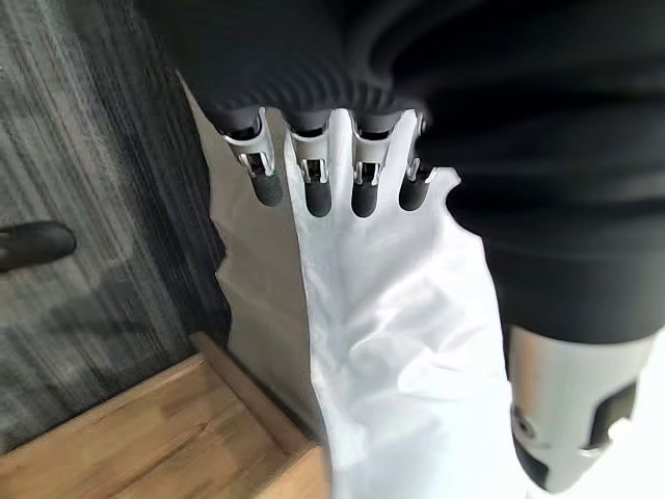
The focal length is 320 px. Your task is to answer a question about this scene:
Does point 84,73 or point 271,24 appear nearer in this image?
point 271,24

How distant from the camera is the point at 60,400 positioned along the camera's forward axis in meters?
0.67

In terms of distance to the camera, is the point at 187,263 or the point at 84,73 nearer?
the point at 84,73

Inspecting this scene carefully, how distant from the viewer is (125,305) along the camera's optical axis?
67.7 cm

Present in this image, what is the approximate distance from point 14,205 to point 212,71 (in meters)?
0.67

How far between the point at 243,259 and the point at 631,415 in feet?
1.60

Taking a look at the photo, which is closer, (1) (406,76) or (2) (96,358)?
(1) (406,76)

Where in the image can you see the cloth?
[395,344]

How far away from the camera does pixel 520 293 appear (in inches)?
2.43

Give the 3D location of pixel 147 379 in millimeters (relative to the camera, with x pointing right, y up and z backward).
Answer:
(-454, -265, -771)

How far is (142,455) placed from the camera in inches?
22.68

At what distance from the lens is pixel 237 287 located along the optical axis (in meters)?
0.55

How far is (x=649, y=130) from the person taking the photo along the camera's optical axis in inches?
1.64

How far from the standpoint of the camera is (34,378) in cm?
62.1

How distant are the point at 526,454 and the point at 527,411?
0.046ft

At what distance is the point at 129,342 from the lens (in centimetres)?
71.2

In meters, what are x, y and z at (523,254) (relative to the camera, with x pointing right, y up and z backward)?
(0.032, 0.002, -0.057)

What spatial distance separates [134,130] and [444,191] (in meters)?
0.59
